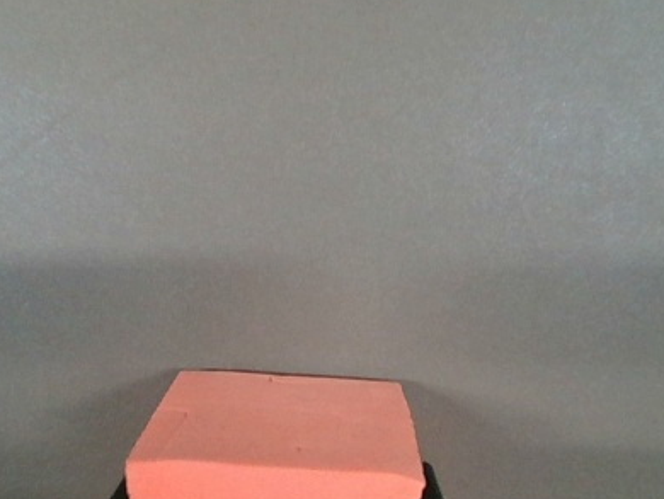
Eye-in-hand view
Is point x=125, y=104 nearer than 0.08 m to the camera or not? no
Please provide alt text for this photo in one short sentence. A salmon-coloured block at the bottom of the view against a plain grey surface.
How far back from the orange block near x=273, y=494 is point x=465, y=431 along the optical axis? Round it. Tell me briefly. 0.06 m farther.
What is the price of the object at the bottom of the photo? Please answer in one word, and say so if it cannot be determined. Unknown.
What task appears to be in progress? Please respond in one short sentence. A gripper appears to be holding or handling a block above a plain surface.
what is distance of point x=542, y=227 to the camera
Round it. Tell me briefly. Somewhere near 0.19 m.
